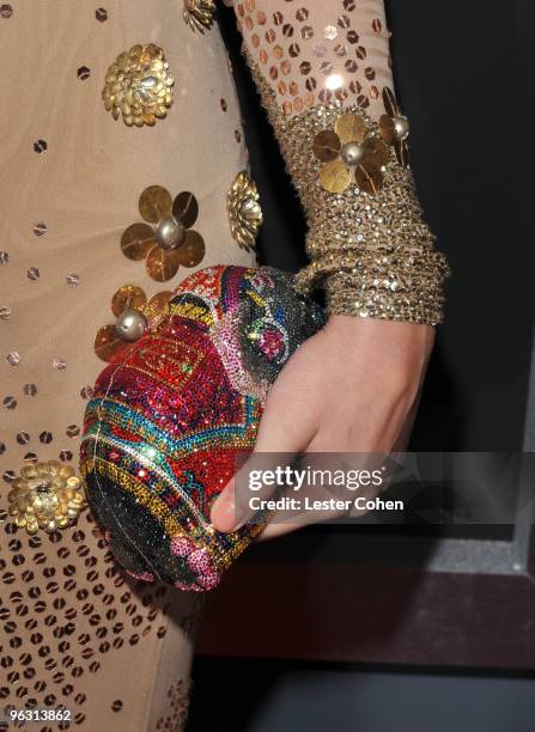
[INFO] physical length of the beaded clutch purse: 14.5 cm.
[INFO] estimated depth of the beaded clutch purse: 64.1 cm.
